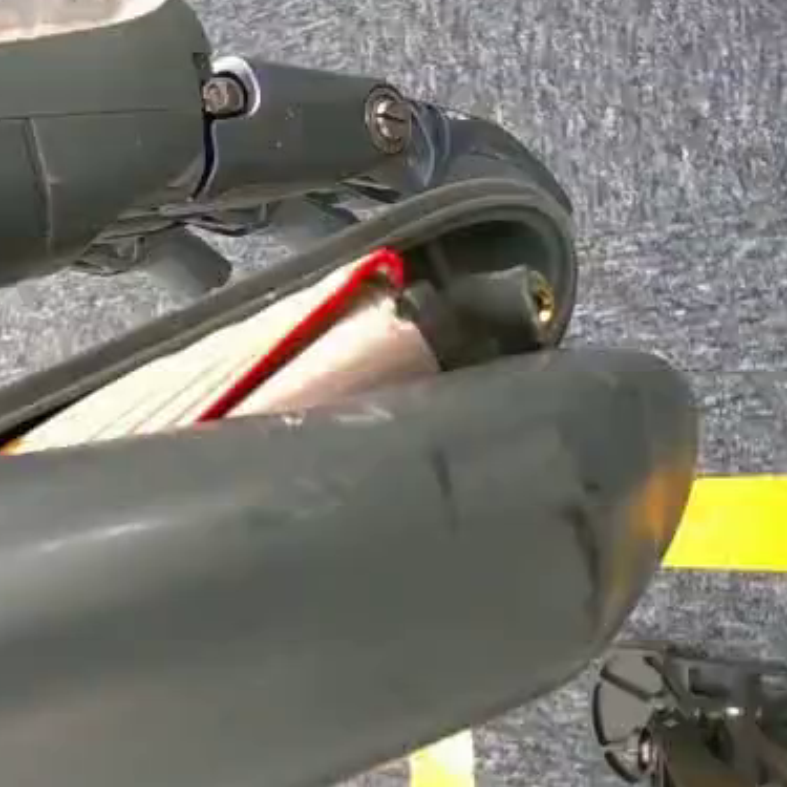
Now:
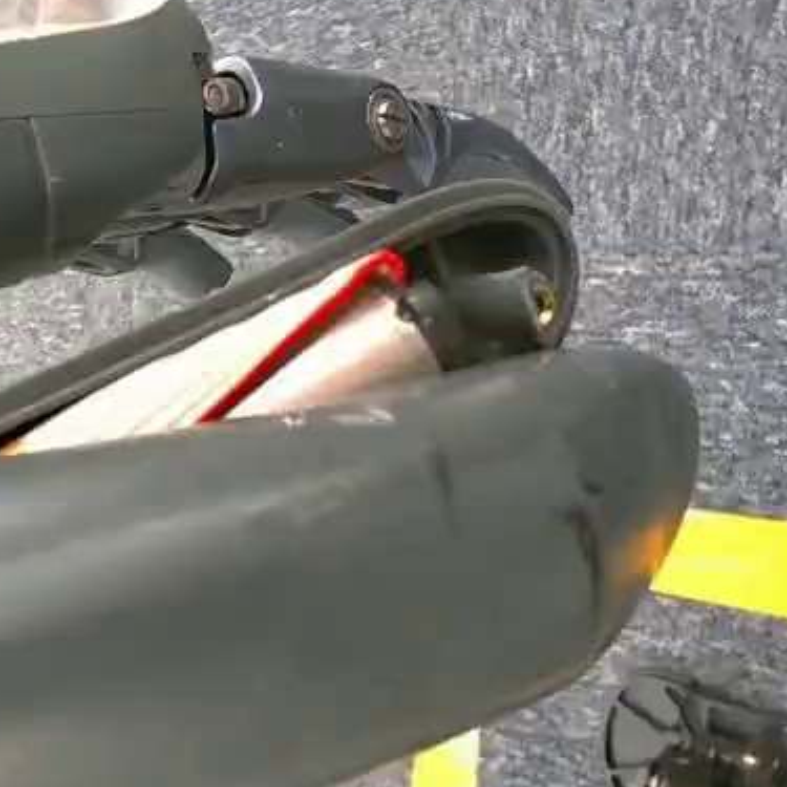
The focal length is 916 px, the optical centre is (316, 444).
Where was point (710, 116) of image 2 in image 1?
[606, 104]
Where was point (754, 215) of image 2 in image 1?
[661, 190]
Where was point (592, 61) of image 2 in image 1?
[490, 67]
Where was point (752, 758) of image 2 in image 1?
[735, 709]
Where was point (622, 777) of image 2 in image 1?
[614, 751]
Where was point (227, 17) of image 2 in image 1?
hidden
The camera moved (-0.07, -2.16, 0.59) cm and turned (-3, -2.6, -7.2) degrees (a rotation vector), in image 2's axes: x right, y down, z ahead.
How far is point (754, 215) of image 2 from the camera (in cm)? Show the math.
Match in image 1: (661, 190)
Lens distortion: small
Without the rotation = (661, 190) rotated by (3, 2.6, 7.2) degrees = (748, 182)
Disparity in y = 182 − 215 = -33 px
Pixels from centre = 182 − 444 = -262 px
Depth = (focal length × move down − pixels from centre × move ahead) / disparity = (916 × (-2.16) − (-262) × 0.59) / (-33) = (-1978.56 − (-154.58)) / (-33) = -1823.98 / (-33) = 55.3 cm
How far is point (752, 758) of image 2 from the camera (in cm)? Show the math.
Match in image 1: (735, 709)
Lens distortion: small
Without the rotation = (735, 709) rotated by (3, 2.6, 7.2) degrees = (745, 716)
Disparity in y = 716 − 758 = -42 px
Pixels from centre = 716 − 444 = 272 px
Depth = (focal length × move down − pixels from centre × move ahead) / disparity = (916 × (-2.16) − 272 × 0.59) / (-42) = (-1978.56 − 160.48) / (-42) = -2139.04 / (-42) = 50.9 cm
